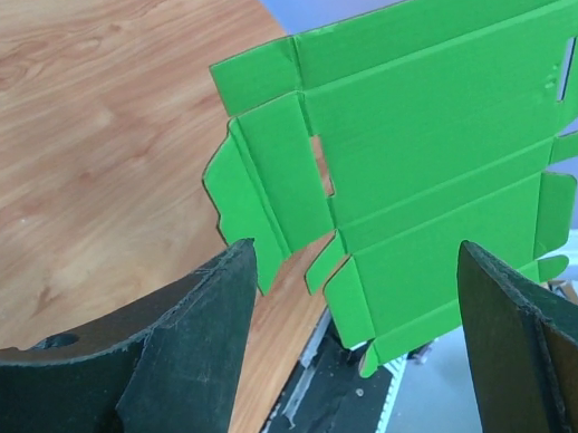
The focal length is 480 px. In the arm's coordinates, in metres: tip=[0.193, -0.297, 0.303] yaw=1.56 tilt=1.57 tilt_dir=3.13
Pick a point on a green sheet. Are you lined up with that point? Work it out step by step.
Green sheet: pixel (418, 83)
Where the gripper would land if lowered vertically: (58, 424)
Offset right in the image ≈ 0.016 m
Offset up in the image ≈ 0.076 m
Image right, in the arm's axes = (cos(yaw), sin(yaw)) = (cos(1.56), sin(1.56)) = (0.011, 1.000)
Image up, in the arm's axes = (-sin(yaw), cos(yaw)) = (-1.000, 0.011)
Move = offset right × image right + offset up × image up = 0.016 × (0.011, 1.000) + 0.076 × (-1.000, 0.011) = (-0.076, 0.017) m
Target = tip + move = (0.193, -0.297) + (-0.076, 0.017) = (0.117, -0.280) m
Distance to move = √((-0.076)² + 0.017²) = 0.078 m
Lined up (within 0.02 m)? 0.078 ≥ 0.02, so no
